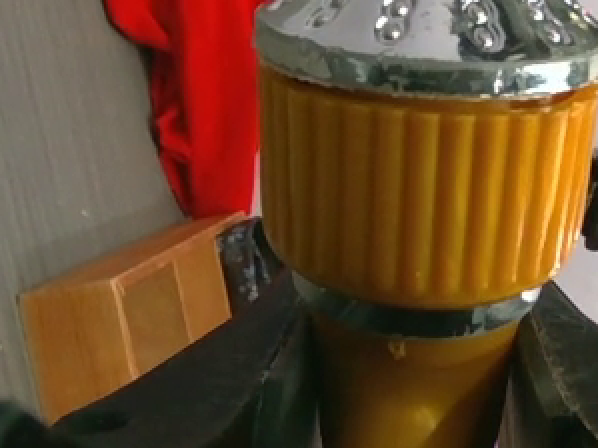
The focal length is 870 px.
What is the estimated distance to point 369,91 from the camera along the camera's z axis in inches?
3.20

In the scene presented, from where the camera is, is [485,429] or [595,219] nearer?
[485,429]

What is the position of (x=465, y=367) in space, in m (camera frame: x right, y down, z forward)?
(0.019, 0.016, 0.096)

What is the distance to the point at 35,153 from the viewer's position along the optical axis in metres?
0.484

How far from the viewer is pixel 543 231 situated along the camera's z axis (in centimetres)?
8.9

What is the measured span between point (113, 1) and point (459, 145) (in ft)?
1.842

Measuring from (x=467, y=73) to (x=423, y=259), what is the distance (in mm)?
20

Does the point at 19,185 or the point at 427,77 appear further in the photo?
the point at 19,185

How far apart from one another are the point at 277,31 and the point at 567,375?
0.147 ft

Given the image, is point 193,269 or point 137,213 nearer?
point 193,269

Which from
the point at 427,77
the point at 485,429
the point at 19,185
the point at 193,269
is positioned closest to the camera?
the point at 427,77

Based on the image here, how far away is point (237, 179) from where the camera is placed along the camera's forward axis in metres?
0.684

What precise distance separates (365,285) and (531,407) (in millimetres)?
21

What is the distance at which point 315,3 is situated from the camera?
0.087m

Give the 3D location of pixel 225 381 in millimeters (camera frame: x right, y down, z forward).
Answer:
(-7, 15, 89)

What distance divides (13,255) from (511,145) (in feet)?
1.299

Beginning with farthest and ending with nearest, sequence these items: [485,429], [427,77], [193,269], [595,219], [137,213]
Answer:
[137,213] → [193,269] → [595,219] → [485,429] → [427,77]

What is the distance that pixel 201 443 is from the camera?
0.220ft

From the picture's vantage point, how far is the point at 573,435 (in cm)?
6.9

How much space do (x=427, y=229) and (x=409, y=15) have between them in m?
0.021

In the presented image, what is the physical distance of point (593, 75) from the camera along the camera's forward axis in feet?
0.279

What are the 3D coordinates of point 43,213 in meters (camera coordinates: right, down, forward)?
(-0.132, -0.007, 0.481)

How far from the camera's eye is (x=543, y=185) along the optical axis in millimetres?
87
